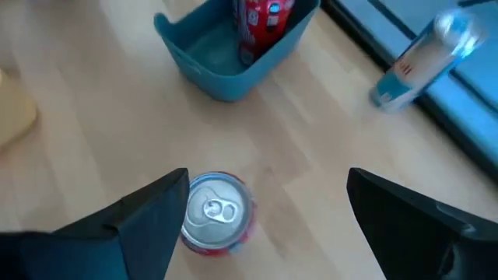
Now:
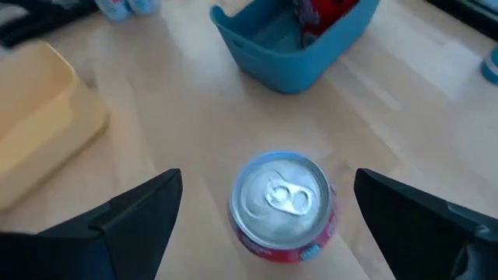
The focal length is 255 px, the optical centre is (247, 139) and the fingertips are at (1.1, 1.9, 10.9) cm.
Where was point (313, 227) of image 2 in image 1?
[238, 230]
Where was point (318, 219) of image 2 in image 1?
[241, 224]
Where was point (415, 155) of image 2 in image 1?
[321, 161]
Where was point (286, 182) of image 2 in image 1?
[218, 198]
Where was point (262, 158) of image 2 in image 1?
[201, 177]
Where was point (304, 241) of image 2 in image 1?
[231, 241]
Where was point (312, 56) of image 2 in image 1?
[247, 76]
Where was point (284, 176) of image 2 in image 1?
[217, 193]
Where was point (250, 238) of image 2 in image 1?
[191, 242]
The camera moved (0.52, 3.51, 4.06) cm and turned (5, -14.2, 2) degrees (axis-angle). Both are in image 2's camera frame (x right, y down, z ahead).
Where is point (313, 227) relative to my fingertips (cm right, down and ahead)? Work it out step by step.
Same point in image 1: (238, 230)
Lens distortion: small
Without the rotation = (238, 230) rotated by (-5, 14.2, -2) degrees = (307, 258)
Shift in y = 258 - 227 = 31 px
Pixels from centre = 258 - 139 = 119 px
Depth = (focal length × move down - pixels from centre × move ahead) / shift = (255 × 3.51 - 119 × 4.06) / 31 = (895.05 - 483.14) / 31 = 411.91 / 31 = 13.3 cm
Right of the camera = (x - centre x) × depth / focal length = (313 - 247) × 13.3 / 255 = 3.4 cm
Down from the camera = (y - centre y) × depth / focal length = (227 - 139) × 13.3 / 255 = 4.6 cm
From the fingertips = (right, down, depth) - fingertips = (3.4, 4.6, 13.3) - (1.1, 1.9, 10.9) = (2.3, 2.7, 2.4) cm
Between the fingers? no
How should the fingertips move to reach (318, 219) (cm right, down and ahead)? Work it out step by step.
Same point in image 1: (241, 224)
Lens distortion: small
Without the rotation = (241, 224) rotated by (-5, 14.2, -2) degrees = (310, 251)
Shift in y = 251 - 219 = 32 px
Pixels from centre = 251 - 139 = 112 px
Depth = (focal length × move down - pixels from centre × move ahead) / shift = (255 × 3.51 - 112 × 4.06) / 32 = (895.05 - 454.72) / 32 = 440.33 / 32 = 13.8 cm
Right of the camera = (x - centre x) × depth / focal length = (318 - 247) × 13.8 / 255 = 3.8 cm
Down from the camera = (y - centre y) × depth / focal length = (219 - 139) × 13.8 / 255 = 4.3 cm
From the fingertips = (right, down, depth) - fingertips = (3.8, 4.3, 13.8) - (1.1, 1.9, 10.9) = (2.7, 2.4, 2.9) cm
Between the fingers? no
